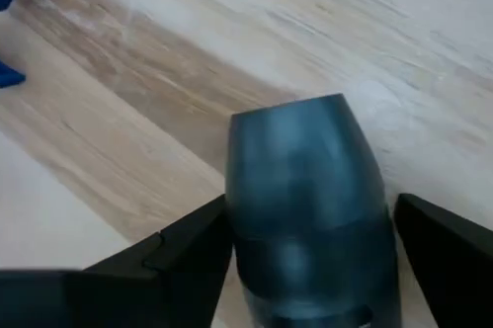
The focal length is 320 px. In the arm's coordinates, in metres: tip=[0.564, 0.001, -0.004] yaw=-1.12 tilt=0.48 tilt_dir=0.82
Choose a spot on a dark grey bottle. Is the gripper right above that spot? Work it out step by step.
Dark grey bottle: at (308, 212)
Spot straight below the gripper: (318, 206)
Error right in the image ≈ 0.000 m
Error up in the image ≈ 0.001 m
Image right, in the arm's axes = (cos(yaw), sin(yaw)) = (cos(-1.12), sin(-1.12)) = (0.436, -0.900)
Image up, in the arm's axes = (-sin(yaw), cos(yaw)) = (0.900, 0.436)
Move = error right × image right + error up × image up = 0.000 × (0.436, -0.900) + 0.001 × (0.900, 0.436) = (0.001, 0.000) m
New position = tip + move = (0.564, 0.001) + (0.001, 0.000) = (0.565, 0.001) m
Distance to move = √(0.001² + 0.000²) = 0.001 m
Lined up (within 0.02 m)? 0.001 < 0.02, so yes
